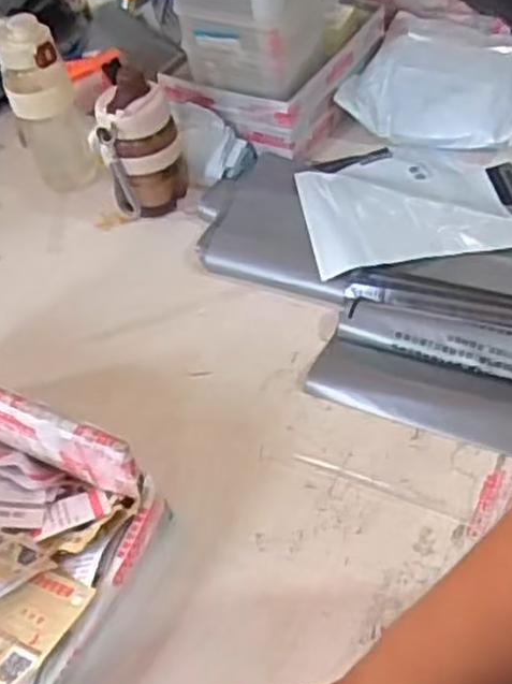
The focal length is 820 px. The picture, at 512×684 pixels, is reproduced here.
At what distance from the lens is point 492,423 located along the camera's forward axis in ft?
2.514

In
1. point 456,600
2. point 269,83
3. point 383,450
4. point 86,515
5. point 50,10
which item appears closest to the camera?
point 456,600

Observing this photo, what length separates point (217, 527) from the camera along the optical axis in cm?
73.5

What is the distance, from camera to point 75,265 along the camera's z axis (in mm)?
994

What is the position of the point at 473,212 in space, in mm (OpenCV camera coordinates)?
(260, -155, 960)

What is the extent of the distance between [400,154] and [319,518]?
544 millimetres

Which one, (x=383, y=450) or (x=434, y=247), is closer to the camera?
(x=383, y=450)

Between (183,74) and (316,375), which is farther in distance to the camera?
(183,74)

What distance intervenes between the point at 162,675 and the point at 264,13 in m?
0.693

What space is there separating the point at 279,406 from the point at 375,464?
0.369 feet

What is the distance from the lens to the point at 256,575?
0.700 meters

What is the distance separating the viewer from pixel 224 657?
655 mm

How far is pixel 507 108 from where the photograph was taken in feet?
3.379

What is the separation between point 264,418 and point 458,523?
0.212m

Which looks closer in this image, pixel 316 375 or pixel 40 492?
pixel 40 492

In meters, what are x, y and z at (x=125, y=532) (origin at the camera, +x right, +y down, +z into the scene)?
(-0.101, 0.147, 0.641)

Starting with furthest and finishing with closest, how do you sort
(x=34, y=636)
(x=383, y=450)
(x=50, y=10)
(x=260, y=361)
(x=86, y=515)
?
(x=50, y=10) → (x=260, y=361) → (x=383, y=450) → (x=86, y=515) → (x=34, y=636)

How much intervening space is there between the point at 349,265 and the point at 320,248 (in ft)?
0.135

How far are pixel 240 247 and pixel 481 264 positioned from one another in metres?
0.272

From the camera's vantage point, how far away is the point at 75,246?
3.345 feet

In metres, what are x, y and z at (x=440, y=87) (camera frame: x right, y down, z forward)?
(0.247, -0.341, 1.081)

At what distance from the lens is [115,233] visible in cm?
102.3

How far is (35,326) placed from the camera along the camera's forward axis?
0.919 m
